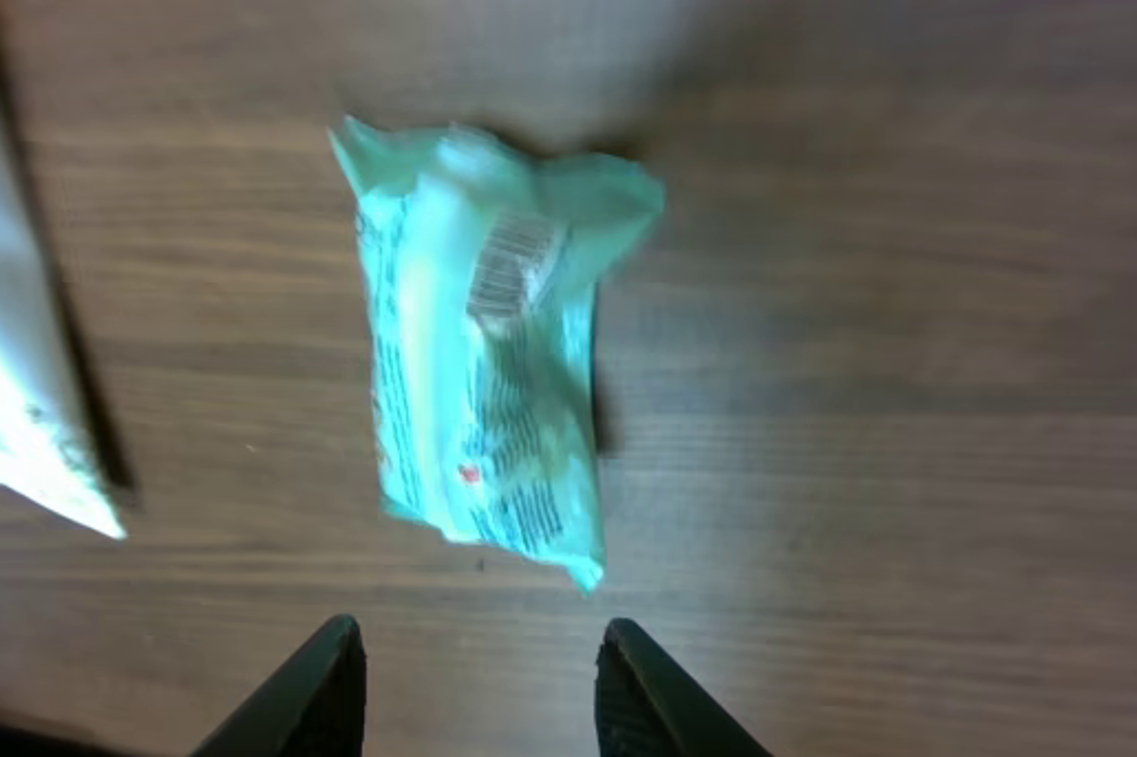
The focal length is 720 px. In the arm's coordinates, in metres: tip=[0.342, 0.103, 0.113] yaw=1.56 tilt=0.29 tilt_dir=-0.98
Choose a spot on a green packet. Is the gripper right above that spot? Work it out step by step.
Green packet: pixel (495, 230)
Where the gripper would land: (581, 302)
Gap right in the picture ≈ -0.020 m
Gap up in the picture ≈ 0.020 m
Picture right, in the arm's axes = (cos(yaw), sin(yaw)) = (cos(1.56), sin(1.56)) = (0.011, 1.000)
Picture up, in the arm's axes = (-sin(yaw), cos(yaw)) = (-1.000, 0.011)
Move = gap right × picture right + gap up × picture up = -0.020 × (0.011, 1.000) + 0.020 × (-1.000, 0.011) = (-0.020, -0.020) m
Target = tip + move = (0.342, 0.103) + (-0.020, -0.020) = (0.322, 0.083) m
Distance to move = √((-0.020)² + (-0.020)²) = 0.028 m
Lined up (within 0.02 m)? 0.028 ≥ 0.02, so no
